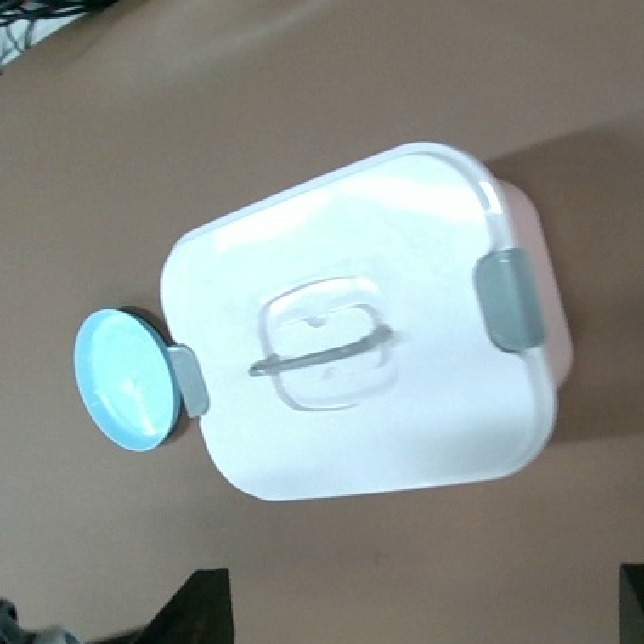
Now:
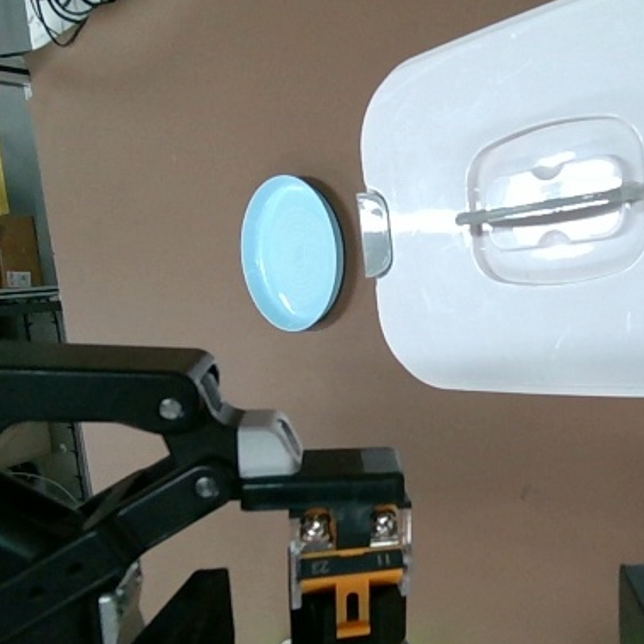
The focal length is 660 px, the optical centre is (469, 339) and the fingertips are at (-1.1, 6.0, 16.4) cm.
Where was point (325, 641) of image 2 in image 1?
out of view
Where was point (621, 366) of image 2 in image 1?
[403, 466]
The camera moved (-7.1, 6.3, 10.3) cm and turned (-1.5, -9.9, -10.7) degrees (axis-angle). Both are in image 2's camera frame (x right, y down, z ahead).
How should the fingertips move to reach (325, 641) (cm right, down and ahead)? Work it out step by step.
Match in image 1: out of view, so can't triangulate
Estimated depth ≈ 19.1 cm
Right of the camera = (x - centre x) * depth / focal length = (325 - 469) * 19.1 / 660 = -4.2 cm
Down from the camera = (y - centre y) * depth / focal length = (641 - 339) * 19.1 / 660 = 8.7 cm
Offset = (right, down, depth) - fingertips = (-4.2, 8.7, 19.1) - (-1.1, 6.0, 16.4) = (-3.1, 2.7, 2.7) cm
Between the fingers? no
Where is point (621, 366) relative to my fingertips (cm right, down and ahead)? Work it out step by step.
Match in image 1: (403, 466)
Lens distortion: small
Without the rotation = (403, 466) rotated by (1.5, 9.9, 10.7) degrees = (496, 444)
Disparity in x = 496 - 621 = -125 px
Pixels from centre = 496 - 469 = 27 px
Depth = (focal length * move right - pixels from centre * move ahead) / disparity = (660 * (-7.1) - 27 * 10.3) / (-125) = (-4686 - 278.1) / (-125) = -4964.1 / (-125) = 39.7 cm
Right of the camera = (x - centre x) * depth / focal length = (621 - 469) * 39.7 / 660 = 9.1 cm
Down from the camera = (y - centre y) * depth / focal length = (366 - 339) * 39.7 / 660 = 1.6 cm
Offset = (right, down, depth) - fingertips = (9.1, 1.6, 39.7) - (-1.1, 6.0, 16.4) = (10.2, -4.4, 23.3) cm
Between the fingers? no
